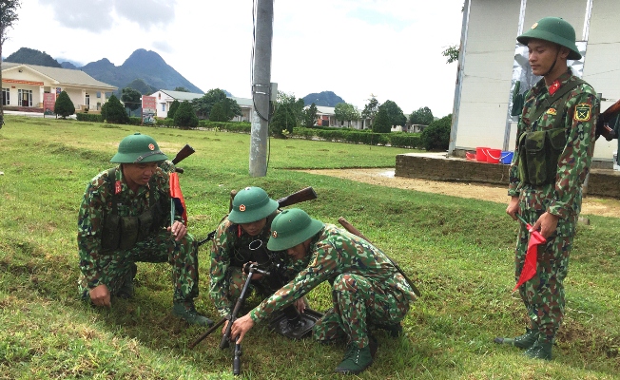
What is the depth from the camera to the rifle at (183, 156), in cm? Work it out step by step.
Edge pixels: (190, 145), (175, 171)
Real size parallel to the image plane ≈ 27.9 cm
Apparent size = √((190 − 175)² + (171 − 145)²) = 30 px
Focal length ≈ 500 px
Depth = focal length × real size ÷ apparent size = 500 × 27.9 ÷ 30 = 465.0 cm
